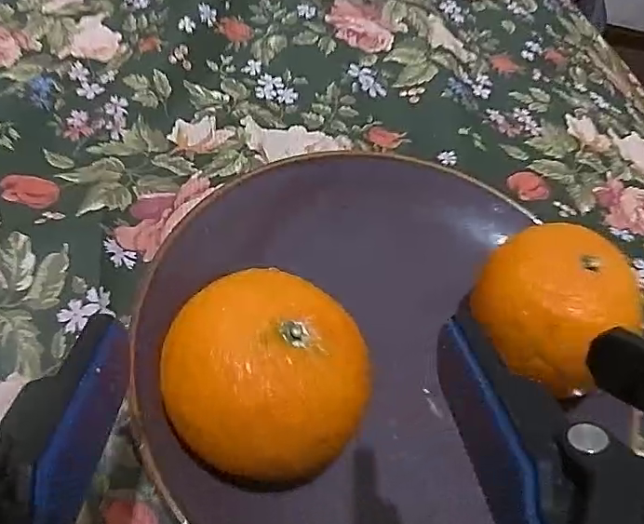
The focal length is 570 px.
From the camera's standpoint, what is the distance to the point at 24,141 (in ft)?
0.83

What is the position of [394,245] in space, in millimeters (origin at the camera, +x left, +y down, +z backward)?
(-30, -7, -239)

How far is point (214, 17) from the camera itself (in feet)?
1.09

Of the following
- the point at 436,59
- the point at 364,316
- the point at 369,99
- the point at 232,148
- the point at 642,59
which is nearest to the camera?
the point at 364,316

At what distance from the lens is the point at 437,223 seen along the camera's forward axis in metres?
0.25

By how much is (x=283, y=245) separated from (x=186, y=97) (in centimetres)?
13.5

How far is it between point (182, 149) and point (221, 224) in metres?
0.08

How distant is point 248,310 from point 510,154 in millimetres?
221

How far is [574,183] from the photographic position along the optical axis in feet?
1.04

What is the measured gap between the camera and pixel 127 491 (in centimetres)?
16.0

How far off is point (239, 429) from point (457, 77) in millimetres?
285

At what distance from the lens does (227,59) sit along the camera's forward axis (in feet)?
1.08

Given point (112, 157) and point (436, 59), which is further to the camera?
point (436, 59)

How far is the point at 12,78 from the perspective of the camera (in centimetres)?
29.5

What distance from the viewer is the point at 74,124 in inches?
10.84

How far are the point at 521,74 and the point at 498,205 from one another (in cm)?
18.2

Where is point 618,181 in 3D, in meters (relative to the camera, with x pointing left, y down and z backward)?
(-0.191, -0.045, -0.331)

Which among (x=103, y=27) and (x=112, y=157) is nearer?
(x=112, y=157)

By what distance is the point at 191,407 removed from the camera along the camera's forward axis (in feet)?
0.49

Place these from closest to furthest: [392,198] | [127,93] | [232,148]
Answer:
[392,198] < [232,148] < [127,93]

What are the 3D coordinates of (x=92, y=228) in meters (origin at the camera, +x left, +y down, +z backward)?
(0.092, -0.012, -0.217)

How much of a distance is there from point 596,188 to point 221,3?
266 millimetres

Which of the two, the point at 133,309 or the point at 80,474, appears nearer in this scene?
the point at 80,474
